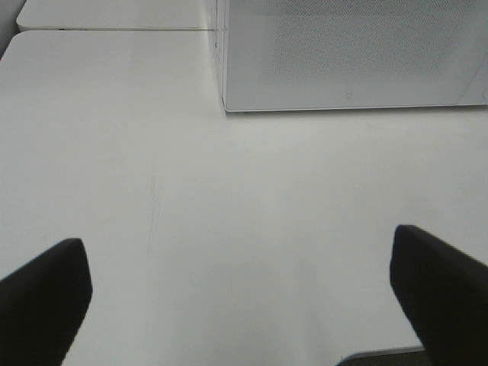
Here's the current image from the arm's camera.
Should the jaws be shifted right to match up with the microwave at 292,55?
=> Yes.
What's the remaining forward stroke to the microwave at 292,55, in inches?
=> 15.2 inches.
